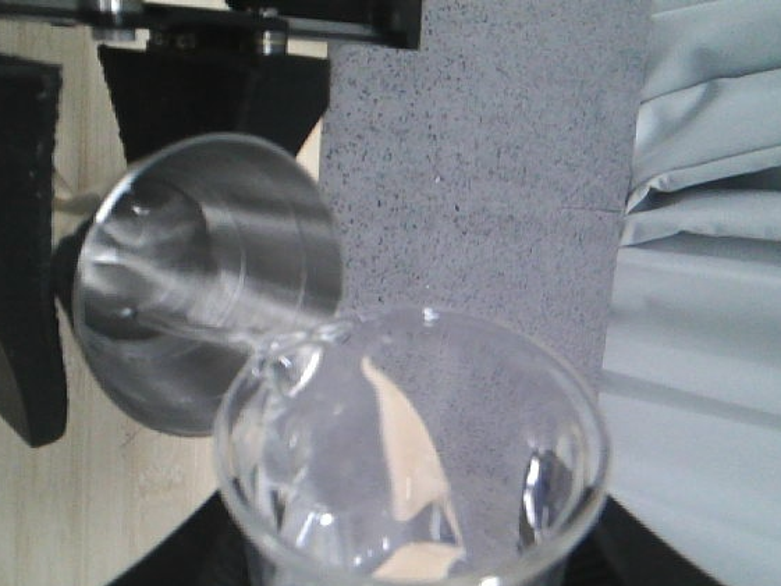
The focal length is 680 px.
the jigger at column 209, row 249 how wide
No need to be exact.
Approx. 0.04 m
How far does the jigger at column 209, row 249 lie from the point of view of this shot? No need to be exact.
Approx. 0.12 m
